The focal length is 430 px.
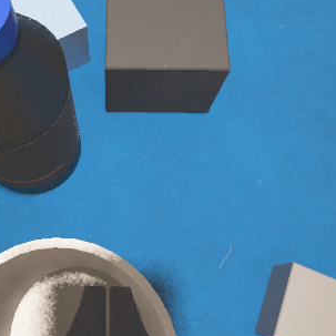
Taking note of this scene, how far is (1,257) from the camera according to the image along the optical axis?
0.13 m

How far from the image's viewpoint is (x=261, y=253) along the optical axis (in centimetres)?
24.9

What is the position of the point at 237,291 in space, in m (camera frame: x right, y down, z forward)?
(0.035, 0.064, 0.242)

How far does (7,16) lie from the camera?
12.1 cm

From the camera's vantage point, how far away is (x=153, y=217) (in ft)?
0.81

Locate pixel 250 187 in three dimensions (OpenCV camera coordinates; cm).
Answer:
(4.6, 1.0, 25.9)

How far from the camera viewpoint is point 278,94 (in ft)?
0.91

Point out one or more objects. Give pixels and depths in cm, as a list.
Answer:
- box (164, 34): 21.8 cm
- block (334, 323): 21.7 cm
- cube (57, 18): 23.1 cm
- mug (43, 311): 22.1 cm

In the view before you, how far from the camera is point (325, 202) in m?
0.26

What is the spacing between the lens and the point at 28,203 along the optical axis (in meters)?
0.24

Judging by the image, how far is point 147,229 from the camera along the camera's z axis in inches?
9.63
